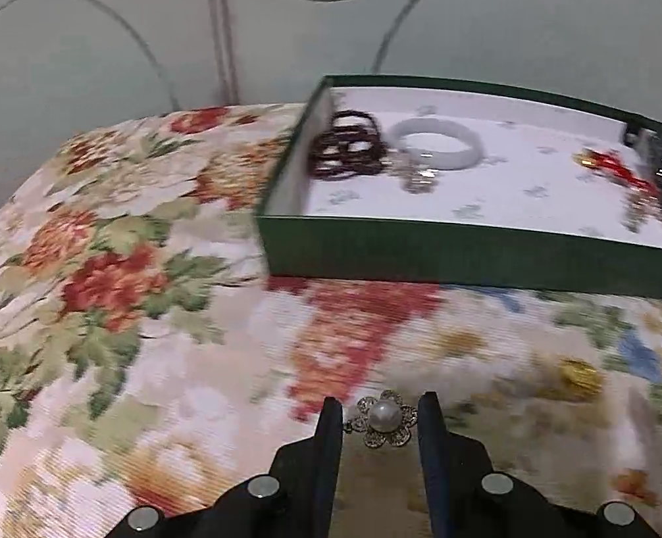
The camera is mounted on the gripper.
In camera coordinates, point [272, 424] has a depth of 137 mm.
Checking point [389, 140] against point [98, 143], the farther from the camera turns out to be point [98, 143].
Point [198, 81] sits 400 mm from the camera.
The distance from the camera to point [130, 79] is 401 mm.
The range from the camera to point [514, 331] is 159 mm.
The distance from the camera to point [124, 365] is 160 mm.
